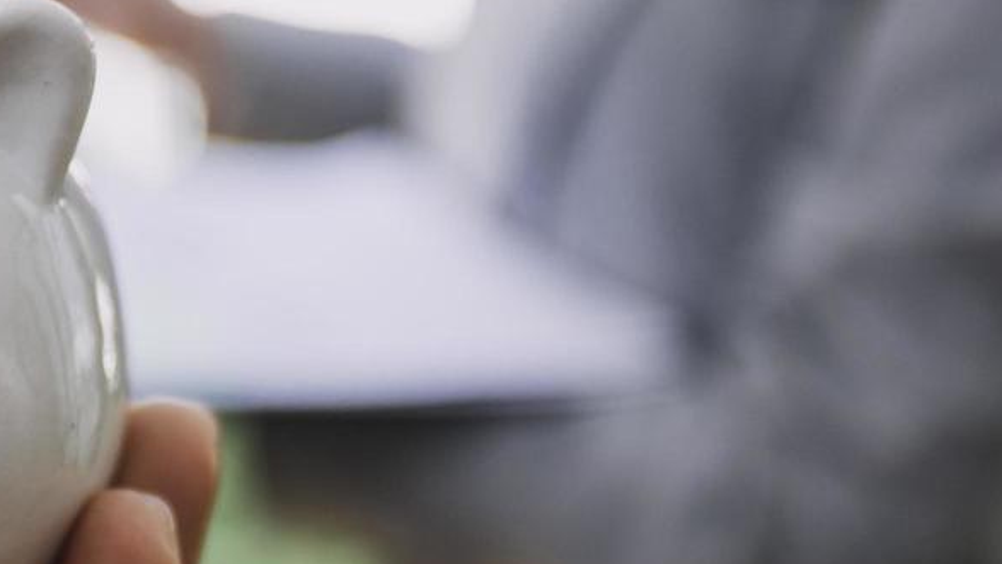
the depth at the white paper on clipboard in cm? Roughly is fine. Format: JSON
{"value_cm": 95}
